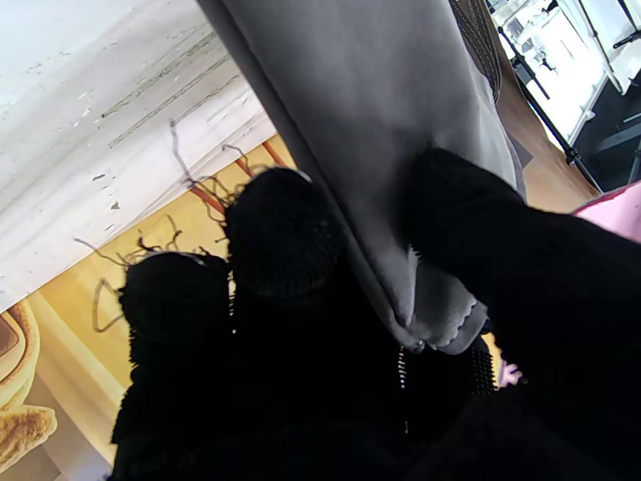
The distance between the lens and the point at column 137, row 110 is 28.7 centimetres.
Between the point at column 48, row 23 and the point at column 562, row 70, the one more in the foreground is the point at column 48, row 23.
The point at column 101, row 294 is at a depth of 48.7 centimetres.
The segment joining the point at column 562, row 70 and the point at column 185, row 170 has a length of 448.4 centimetres.
